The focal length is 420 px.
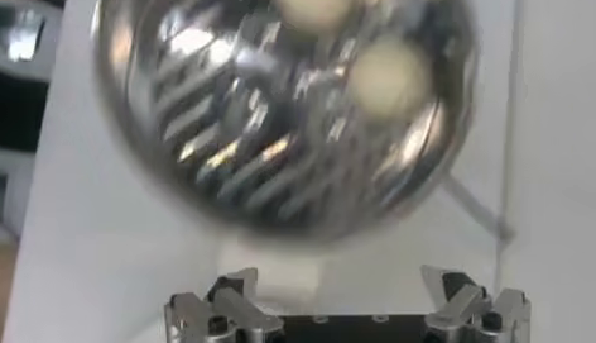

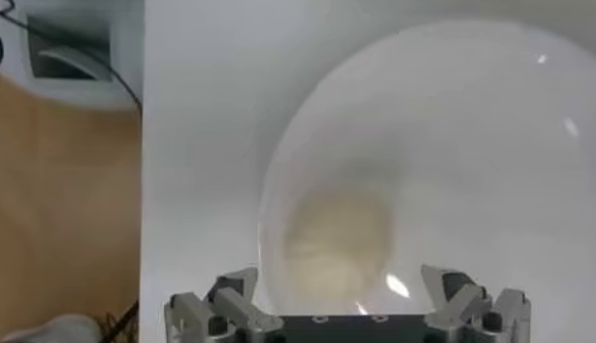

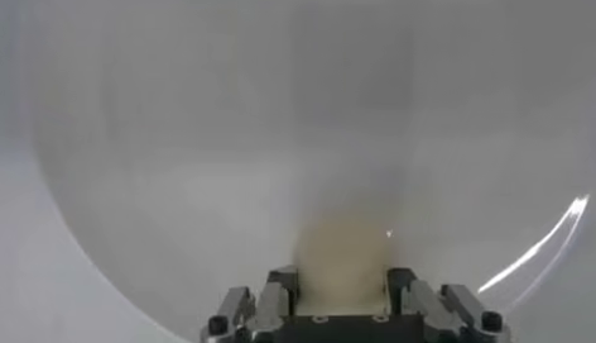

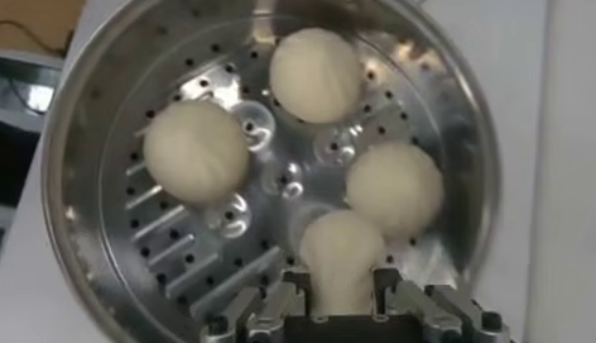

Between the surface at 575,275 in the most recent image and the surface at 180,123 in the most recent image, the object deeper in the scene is the surface at 575,275 in the most recent image.
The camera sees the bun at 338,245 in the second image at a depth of 32 cm.
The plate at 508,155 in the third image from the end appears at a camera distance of 31 cm.
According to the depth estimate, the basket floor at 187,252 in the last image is 33 cm from the camera.
